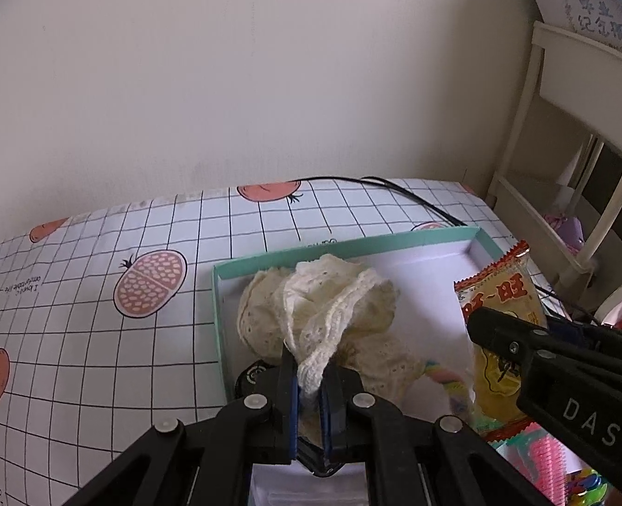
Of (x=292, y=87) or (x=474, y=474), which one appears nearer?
(x=474, y=474)

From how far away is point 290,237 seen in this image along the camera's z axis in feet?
0.796

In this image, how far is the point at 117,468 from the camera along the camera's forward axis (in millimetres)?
41

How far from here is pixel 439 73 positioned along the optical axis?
0.916 feet

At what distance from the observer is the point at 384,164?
1.183 ft

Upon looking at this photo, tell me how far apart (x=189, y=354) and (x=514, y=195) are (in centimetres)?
44.7

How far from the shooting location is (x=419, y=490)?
0.041 meters

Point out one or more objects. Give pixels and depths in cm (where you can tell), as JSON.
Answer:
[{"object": "packet", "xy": [496, 391], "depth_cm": 9.6}, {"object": "cream lace cloth", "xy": [319, 306]}, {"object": "pink comb", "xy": [546, 464]}, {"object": "cream shelf", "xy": [583, 163]}, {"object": "shallow box", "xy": [342, 248], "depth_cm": 20.1}, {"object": "fruit-print grid tablecloth", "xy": [72, 325], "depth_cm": 16.0}]

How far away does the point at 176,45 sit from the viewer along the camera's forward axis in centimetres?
21.0

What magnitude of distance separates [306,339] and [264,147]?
274mm

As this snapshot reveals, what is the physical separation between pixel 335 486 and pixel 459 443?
92 mm

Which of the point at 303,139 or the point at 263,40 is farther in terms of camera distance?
the point at 303,139

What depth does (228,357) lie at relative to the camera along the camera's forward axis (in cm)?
15.4

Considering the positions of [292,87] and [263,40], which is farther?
[292,87]

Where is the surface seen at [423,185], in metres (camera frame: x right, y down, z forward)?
(0.138, -0.085, 0.327)

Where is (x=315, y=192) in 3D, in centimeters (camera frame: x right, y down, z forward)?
(0.4, -6.3, 29.4)

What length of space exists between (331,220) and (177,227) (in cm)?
14.5

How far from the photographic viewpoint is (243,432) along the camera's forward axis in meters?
0.061
